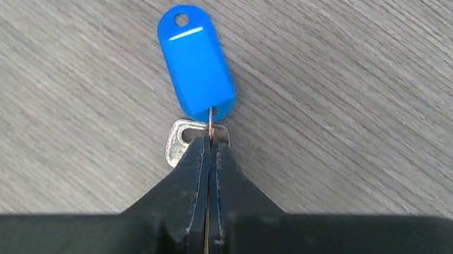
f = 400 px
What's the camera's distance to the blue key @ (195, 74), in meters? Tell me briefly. The distance between the lens and the blue key @ (195, 74) is 0.155 meters.
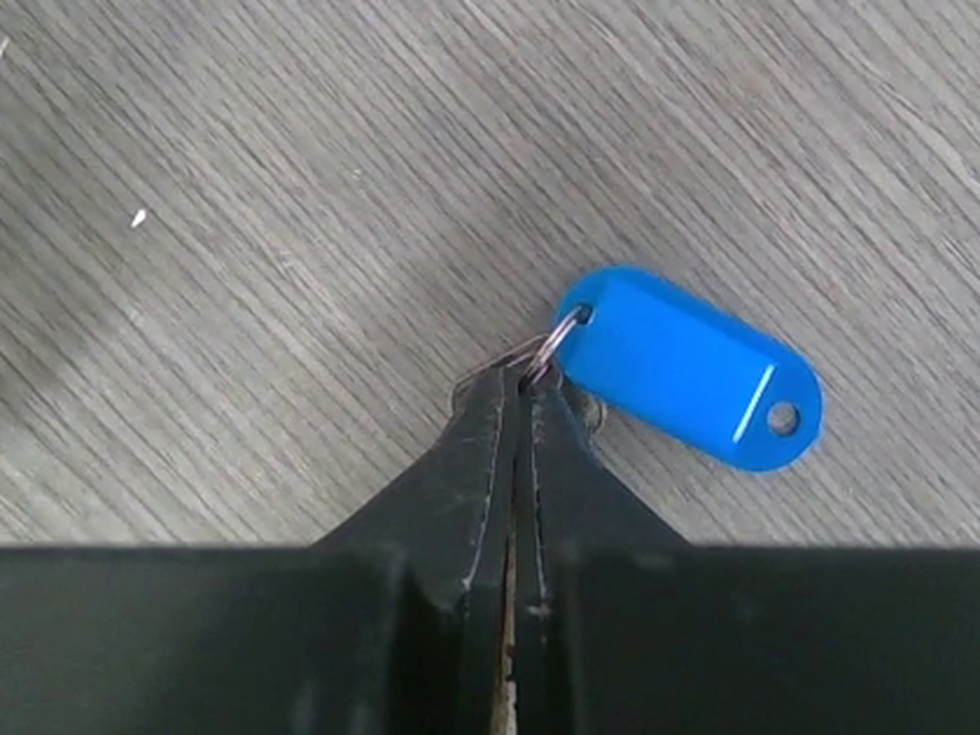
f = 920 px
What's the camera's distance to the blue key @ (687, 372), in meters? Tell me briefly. The distance between the lens and the blue key @ (687, 372) is 0.146 meters.
